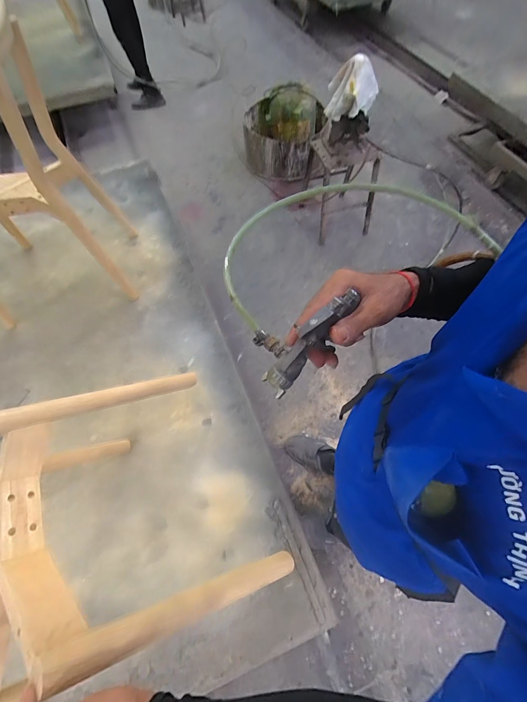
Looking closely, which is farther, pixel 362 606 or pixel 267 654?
pixel 362 606

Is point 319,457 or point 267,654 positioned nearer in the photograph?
point 267,654

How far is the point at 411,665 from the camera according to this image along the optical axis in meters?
1.063

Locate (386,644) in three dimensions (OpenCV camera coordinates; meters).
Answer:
(0.407, 0.969, 1.072)

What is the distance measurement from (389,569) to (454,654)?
103.2cm

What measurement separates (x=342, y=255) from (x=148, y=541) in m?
1.585

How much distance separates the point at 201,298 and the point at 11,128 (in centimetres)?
71.3

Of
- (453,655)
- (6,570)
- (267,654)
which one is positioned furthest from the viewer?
(453,655)

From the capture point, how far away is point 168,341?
46.36 inches

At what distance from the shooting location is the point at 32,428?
571mm

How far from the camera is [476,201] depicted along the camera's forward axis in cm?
177.3

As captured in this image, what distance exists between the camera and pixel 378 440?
0.427 m

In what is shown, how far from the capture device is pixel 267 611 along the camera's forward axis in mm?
828

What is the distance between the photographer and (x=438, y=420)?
0.894 feet

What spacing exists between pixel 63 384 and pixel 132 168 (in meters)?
1.069

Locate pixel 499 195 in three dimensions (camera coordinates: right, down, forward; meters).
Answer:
(1.267, -0.837, 1.743)

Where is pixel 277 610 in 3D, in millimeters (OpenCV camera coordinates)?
(35, 664, 830)

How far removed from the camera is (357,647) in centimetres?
108.2

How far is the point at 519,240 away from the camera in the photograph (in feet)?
0.932

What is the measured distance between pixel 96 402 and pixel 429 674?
4.415 feet

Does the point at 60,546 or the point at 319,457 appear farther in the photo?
the point at 319,457

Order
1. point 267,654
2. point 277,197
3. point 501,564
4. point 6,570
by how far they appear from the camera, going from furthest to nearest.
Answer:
point 277,197 > point 267,654 > point 6,570 > point 501,564

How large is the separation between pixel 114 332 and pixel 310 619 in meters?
1.076
